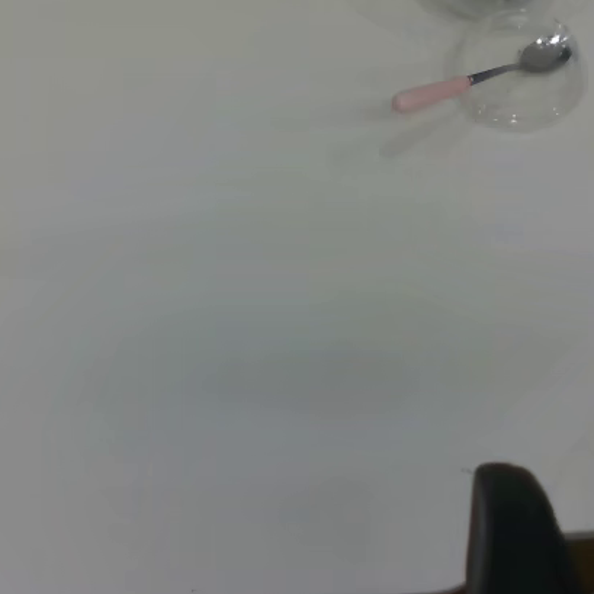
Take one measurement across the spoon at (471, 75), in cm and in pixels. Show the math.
True size ≈ 12.3 cm
Endpoints: (394, 97), (570, 47)
Apparent size = √((570 - 394)² + (97 - 47)²) = 183 px
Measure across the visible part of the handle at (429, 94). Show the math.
True size ≈ 5.1 cm
Endpoints: (393, 104), (470, 84)
Apparent size = √((470 - 393)² + (104 - 84)²) = 80 px
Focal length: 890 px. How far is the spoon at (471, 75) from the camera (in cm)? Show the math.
Distance from the camera = focal length × true size / apparent size = 890 × 12.3 / 183 = 59.8 cm
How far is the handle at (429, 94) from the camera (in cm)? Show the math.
Distance from the camera = focal length × true size / apparent size = 890 × 5.1 / 80 = 56.7 cm
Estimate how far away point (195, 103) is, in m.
0.575
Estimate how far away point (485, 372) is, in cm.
49.0
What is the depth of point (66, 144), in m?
0.562
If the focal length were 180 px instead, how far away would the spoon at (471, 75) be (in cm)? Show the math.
Distance from the camera = focal length × true size / apparent size = 180 × 12.3 / 183 = 12.1 cm
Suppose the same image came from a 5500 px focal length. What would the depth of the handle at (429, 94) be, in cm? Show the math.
Distance from the camera = focal length × true size / apparent size = 5500 × 5.1 / 80 = 350.6 cm
